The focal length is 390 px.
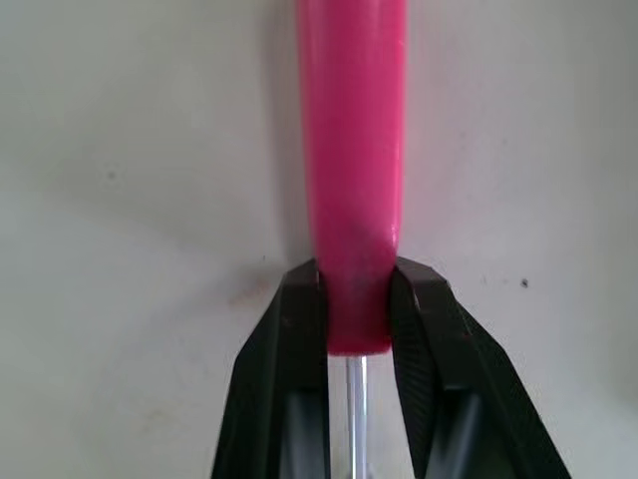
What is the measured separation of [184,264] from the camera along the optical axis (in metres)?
0.098

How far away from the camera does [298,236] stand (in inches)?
3.73

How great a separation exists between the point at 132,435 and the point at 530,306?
123mm

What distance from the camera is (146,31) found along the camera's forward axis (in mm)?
79

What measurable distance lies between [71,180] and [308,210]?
5.6cm

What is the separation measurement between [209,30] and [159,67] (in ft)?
0.044

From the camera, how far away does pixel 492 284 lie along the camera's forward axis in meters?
0.105

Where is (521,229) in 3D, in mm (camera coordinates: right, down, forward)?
(52, -3, 100)

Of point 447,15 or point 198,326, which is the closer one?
point 447,15

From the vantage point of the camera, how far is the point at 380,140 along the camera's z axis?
8.0 cm

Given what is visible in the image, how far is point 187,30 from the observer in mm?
79

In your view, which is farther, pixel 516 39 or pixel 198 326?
pixel 198 326

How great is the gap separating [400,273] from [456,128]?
0.118 feet

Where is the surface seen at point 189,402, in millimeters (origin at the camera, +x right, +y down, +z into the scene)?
(-38, 47, 113)

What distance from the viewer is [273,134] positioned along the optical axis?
0.284 feet

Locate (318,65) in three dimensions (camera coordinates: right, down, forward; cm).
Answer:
(0.0, -3.5, 7.6)

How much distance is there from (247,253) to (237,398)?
0.042 m

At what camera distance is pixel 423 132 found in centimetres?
8.8

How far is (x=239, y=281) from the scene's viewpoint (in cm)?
10.0

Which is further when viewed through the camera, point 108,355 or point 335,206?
point 108,355
